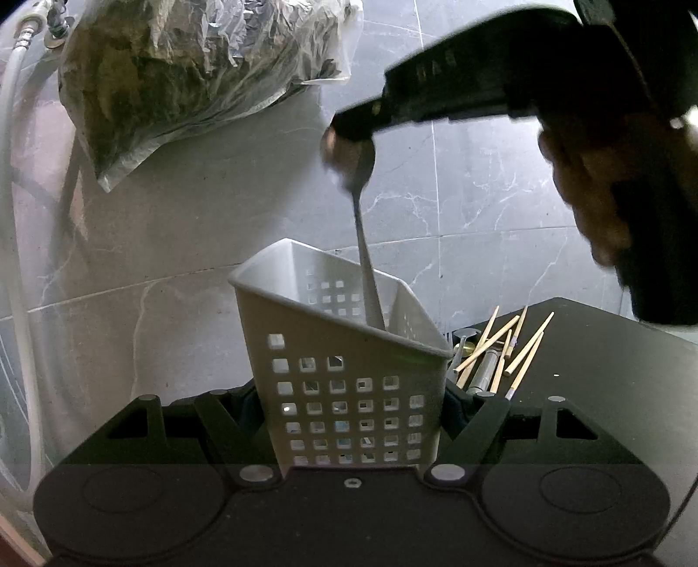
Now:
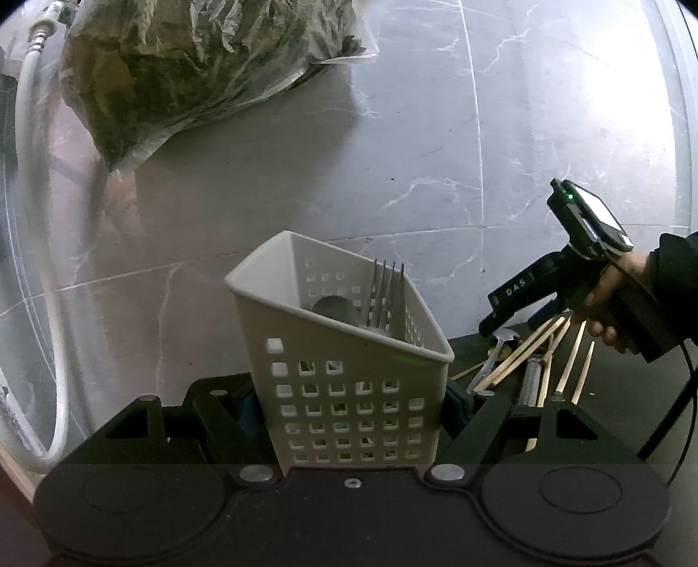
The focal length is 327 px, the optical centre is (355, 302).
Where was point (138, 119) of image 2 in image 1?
[137, 125]
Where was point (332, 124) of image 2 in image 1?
[304, 142]
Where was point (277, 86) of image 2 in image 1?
[262, 103]
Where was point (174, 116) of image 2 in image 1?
[171, 124]
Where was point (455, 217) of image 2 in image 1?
[415, 228]
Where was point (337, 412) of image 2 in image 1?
moved
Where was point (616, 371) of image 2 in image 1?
[575, 354]
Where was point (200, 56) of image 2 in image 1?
[206, 67]
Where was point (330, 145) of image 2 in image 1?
[302, 162]
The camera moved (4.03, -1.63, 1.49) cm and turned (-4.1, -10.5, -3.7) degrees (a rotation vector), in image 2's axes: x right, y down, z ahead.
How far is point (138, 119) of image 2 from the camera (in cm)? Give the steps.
In image 1: (137, 125)
Lens distortion: too large to triangulate
Depth ≈ 16.3 cm
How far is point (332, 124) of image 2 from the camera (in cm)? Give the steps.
In image 1: (304, 142)
Lens distortion: too large to triangulate
Depth ≈ 31.1 cm
